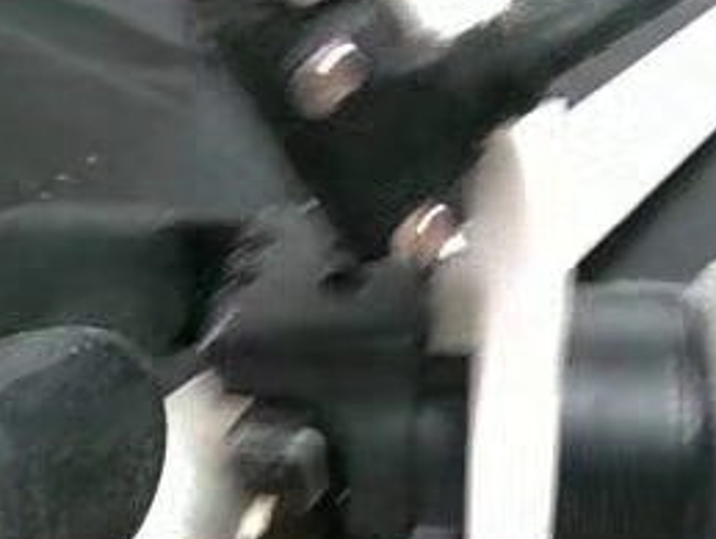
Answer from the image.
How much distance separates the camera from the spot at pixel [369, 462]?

That's 148 mm.

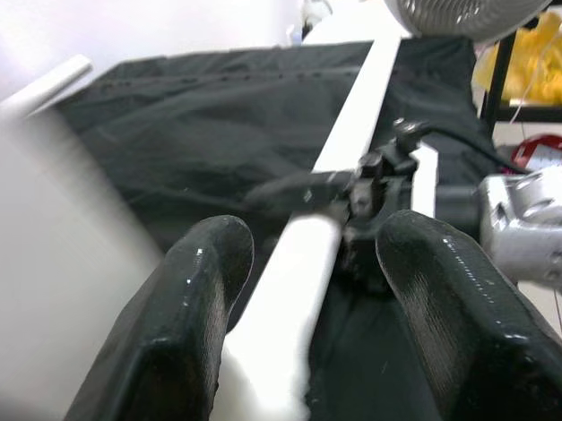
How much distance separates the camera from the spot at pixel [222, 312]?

That's 77 mm.

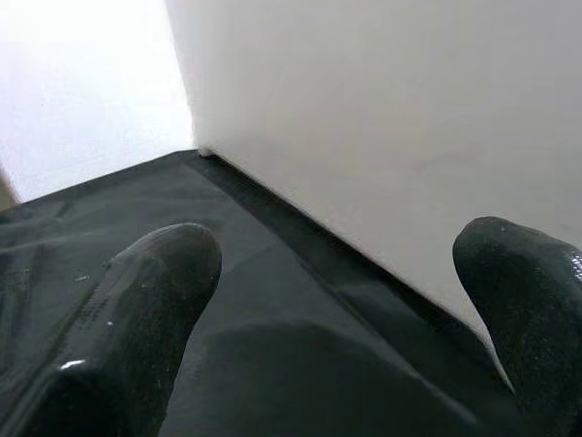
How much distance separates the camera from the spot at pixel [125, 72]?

That's 508 mm.

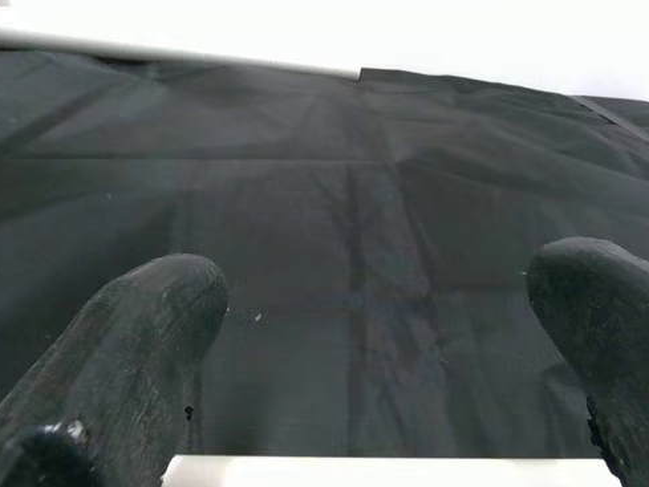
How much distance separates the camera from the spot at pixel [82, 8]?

That's 528 mm.

